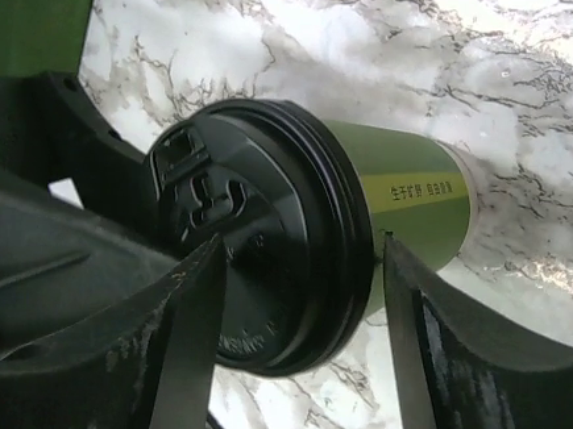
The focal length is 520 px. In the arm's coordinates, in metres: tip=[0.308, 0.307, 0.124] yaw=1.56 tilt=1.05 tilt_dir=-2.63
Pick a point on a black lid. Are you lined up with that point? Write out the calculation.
Black lid: pixel (252, 173)
Going straight down, the gripper lands at: (303, 253)
Gap right in the picture ≈ -0.008 m
Gap up in the picture ≈ 0.023 m
Picture right, in the arm's axes = (cos(yaw), sin(yaw)) = (cos(1.56), sin(1.56)) = (0.011, 1.000)
Picture up, in the arm's axes = (-sin(yaw), cos(yaw)) = (-1.000, 0.011)
Move = gap right × picture right + gap up × picture up = -0.008 × (0.011, 1.000) + 0.023 × (-1.000, 0.011) = (-0.023, -0.008) m
Target = tip + move = (0.308, 0.307) + (-0.023, -0.008) = (0.285, 0.299) m
Length of the move = √((-0.023)² + (-0.008)²) = 0.024 m
Lined up (within 0.02 m)? 0.024 ≥ 0.02, so no
